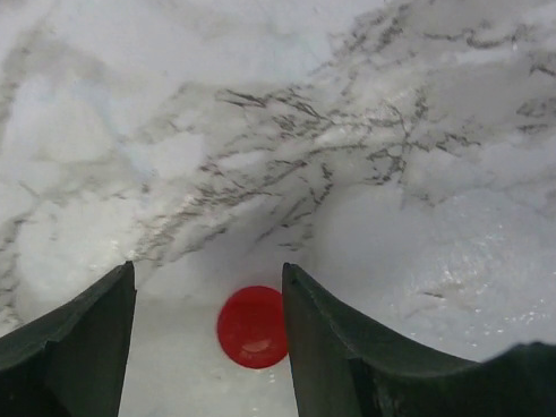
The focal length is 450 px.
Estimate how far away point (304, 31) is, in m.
0.169
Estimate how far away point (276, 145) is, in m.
0.176
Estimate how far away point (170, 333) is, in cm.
19.4
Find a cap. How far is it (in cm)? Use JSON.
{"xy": [251, 326], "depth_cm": 17.8}
